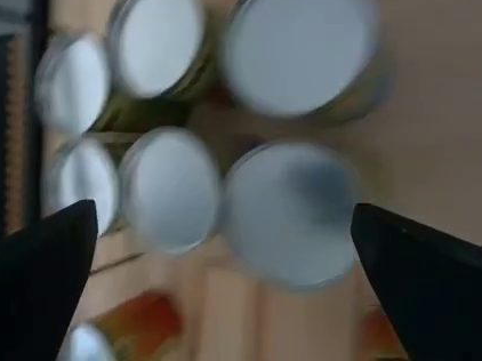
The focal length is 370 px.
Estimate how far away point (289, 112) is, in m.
0.169
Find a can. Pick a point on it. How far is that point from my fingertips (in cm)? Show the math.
Where the fingertips would meet: pixel (234, 223), depth ≈ 11.0 cm
Can: pixel (305, 65), depth ≈ 16.6 cm
Ahead = object depth − fingertip depth = 16.6 − 11.0 = 5.6 cm
Right of the fingertips ≈ 3.7 cm
Down from the fingertips ≈ -6.1 cm
Straight-line distance = √(ahead² + right² + down²) = √(5.6² + 3.7² + (-6.1)²) = 9.1 cm
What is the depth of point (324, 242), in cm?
16.1
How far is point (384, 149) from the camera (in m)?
0.238
